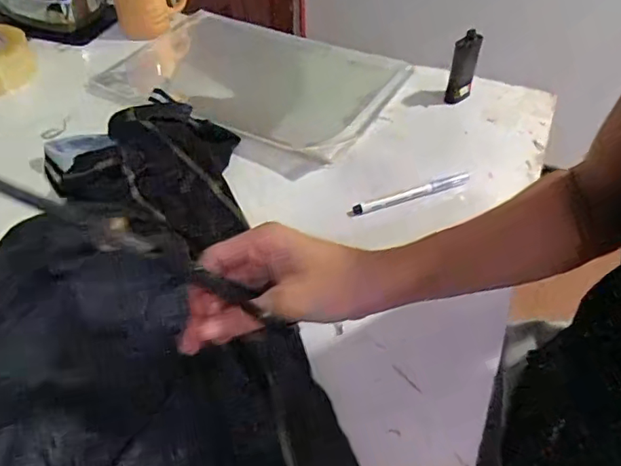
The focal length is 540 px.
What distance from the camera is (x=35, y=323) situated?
0.429 metres

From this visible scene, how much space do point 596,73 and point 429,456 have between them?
3.730 feet

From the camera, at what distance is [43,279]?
1.492ft

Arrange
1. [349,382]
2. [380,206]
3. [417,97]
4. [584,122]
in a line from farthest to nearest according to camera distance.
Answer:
[584,122], [417,97], [380,206], [349,382]

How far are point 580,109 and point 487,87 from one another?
63.5cm

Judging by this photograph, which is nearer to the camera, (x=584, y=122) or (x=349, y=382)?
(x=349, y=382)

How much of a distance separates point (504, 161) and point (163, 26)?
23.98 inches

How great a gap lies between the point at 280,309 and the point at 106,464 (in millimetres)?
163

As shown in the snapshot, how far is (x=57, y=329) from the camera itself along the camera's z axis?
1.384ft

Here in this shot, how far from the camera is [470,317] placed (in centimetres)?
47.9

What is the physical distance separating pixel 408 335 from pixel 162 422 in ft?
0.700

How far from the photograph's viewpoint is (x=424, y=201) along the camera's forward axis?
0.595m

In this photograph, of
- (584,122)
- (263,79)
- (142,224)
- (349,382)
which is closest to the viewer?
(349,382)

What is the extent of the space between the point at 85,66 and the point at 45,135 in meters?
0.200

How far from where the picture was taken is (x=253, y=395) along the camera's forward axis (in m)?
0.420

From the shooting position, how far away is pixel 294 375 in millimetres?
437

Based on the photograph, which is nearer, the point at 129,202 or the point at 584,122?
the point at 129,202

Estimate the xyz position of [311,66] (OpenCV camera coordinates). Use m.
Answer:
(0.001, -0.264, 0.853)

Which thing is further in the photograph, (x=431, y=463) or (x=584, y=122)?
(x=584, y=122)

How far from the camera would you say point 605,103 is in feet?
4.121

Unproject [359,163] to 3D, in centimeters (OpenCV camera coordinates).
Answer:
(5.9, -8.3, 64.9)

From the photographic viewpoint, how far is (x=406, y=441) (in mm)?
412

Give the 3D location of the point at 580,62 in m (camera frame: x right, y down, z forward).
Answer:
(0.607, -0.383, 1.222)
